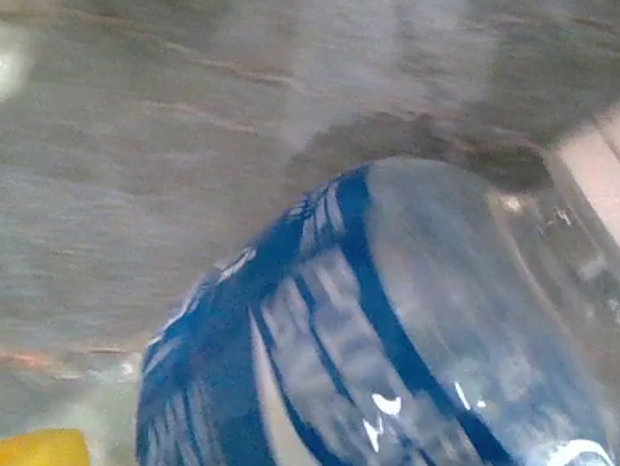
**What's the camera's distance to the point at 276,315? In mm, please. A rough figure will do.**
83 mm

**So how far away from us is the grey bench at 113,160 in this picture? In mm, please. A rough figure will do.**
141 mm

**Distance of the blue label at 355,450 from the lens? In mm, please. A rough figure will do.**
76 mm

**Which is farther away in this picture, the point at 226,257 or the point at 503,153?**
the point at 226,257

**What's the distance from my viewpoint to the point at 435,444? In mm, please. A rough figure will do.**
74 mm

